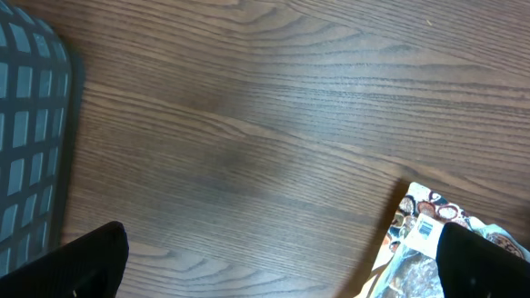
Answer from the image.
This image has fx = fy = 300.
### Where's the printed barcode relative to the claw, left or right? Reply in plain English.
Right.

### Could you estimate how far the printed barcode is from the camera? [cm] Reply in plain English.
Approximately 33 centimeters.

